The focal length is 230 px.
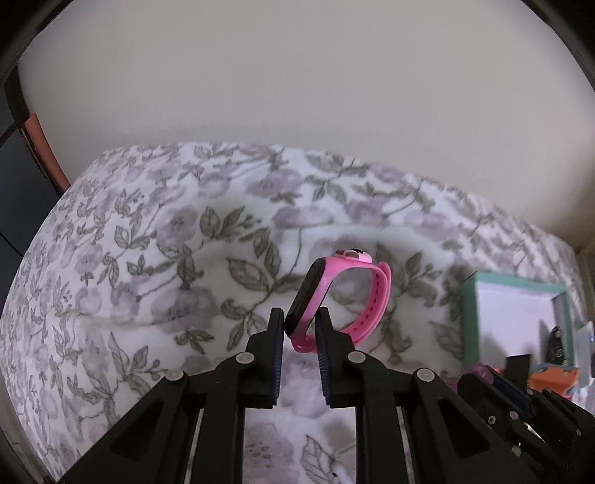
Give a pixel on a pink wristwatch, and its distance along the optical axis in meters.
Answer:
(334, 298), 0.201 meters

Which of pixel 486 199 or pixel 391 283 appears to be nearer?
pixel 391 283

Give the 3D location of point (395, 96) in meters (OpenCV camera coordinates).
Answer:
(0.132, -0.212, 0.231)

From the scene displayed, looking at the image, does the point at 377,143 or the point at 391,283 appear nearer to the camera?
the point at 391,283

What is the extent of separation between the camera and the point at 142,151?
382 mm

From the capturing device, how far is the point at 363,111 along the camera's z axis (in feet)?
0.87

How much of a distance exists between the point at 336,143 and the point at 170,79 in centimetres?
33.5

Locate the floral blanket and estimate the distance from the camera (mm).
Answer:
(166,260), 227 mm

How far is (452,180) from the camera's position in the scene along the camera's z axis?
0.29m

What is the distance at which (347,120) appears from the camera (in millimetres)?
284

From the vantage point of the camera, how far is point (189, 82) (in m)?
0.28

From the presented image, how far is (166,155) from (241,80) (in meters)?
0.20

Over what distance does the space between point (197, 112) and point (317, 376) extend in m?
0.44

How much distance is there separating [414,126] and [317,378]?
0.33m

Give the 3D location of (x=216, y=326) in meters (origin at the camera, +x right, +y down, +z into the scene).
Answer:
(-0.071, 0.064, 0.189)

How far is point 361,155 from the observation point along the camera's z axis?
0.31 m

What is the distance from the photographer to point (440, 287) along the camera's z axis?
0.20 m

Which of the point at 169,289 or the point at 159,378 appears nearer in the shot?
the point at 159,378

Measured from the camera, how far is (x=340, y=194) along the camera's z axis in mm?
270
